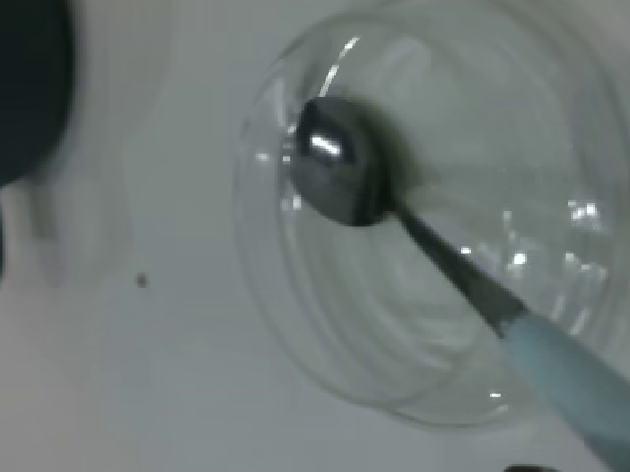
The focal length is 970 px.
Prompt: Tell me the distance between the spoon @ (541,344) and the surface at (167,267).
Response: Best guess: 155 millimeters.

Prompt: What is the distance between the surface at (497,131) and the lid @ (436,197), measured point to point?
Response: Estimated: 20 millimeters.

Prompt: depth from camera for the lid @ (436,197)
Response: Roughly 192 millimeters.

